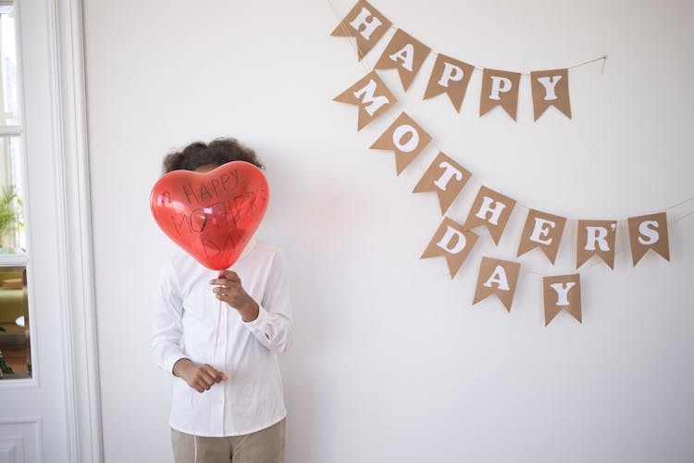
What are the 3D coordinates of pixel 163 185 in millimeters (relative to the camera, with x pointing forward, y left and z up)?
(1043, 394, 98)

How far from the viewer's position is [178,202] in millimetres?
1031

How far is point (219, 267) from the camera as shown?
1.08 metres

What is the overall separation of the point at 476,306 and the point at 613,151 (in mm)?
639

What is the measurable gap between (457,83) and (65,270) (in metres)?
1.26

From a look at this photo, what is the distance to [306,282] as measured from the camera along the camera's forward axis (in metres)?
1.46

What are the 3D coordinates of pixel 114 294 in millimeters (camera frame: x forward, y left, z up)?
(1423, 681, -183)

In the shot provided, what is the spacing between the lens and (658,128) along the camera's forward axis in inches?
59.6

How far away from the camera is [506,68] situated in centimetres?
146

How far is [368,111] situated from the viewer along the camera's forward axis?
4.64 ft

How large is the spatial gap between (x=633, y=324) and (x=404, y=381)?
748 millimetres

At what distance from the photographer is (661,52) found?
1501 mm

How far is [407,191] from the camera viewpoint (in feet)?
4.81

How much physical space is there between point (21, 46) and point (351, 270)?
1.13 m

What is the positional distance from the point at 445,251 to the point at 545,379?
523mm

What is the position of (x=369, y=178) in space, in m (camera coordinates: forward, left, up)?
(1.45, -0.07, 0.16)

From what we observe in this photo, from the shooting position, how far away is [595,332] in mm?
1528

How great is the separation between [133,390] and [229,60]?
1009 millimetres
